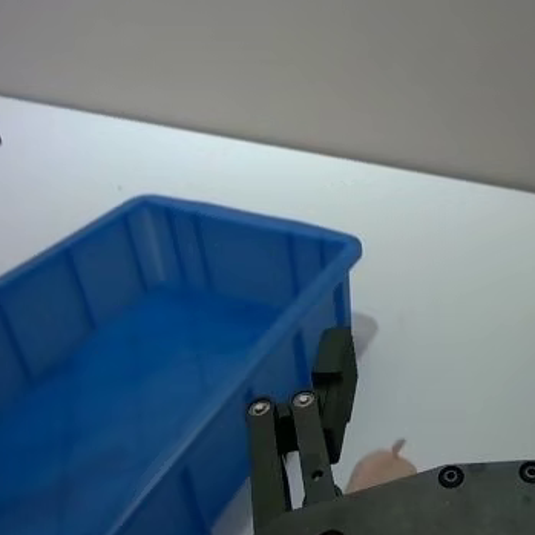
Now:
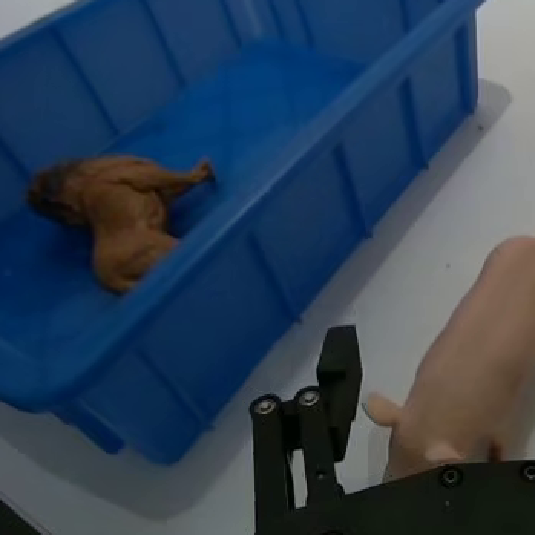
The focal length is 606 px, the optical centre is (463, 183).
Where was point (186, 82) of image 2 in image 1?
[97, 325]
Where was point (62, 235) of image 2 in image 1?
out of view
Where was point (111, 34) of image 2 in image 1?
[40, 293]
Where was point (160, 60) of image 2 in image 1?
[77, 310]
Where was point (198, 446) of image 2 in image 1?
out of view
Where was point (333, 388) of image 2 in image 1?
on the gripper
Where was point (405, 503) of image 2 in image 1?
on the gripper
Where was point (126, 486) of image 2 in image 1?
out of view
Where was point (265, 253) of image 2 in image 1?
[190, 482]
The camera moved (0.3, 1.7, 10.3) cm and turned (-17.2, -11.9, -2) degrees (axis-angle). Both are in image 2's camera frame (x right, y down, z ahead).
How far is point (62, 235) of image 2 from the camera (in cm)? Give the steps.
Match in image 1: out of view, so can't triangulate
Estimated depth: about 27.1 cm
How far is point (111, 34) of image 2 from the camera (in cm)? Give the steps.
Match in image 1: (40, 293)
Lens distortion: too large to triangulate
Estimated depth: about 29.6 cm
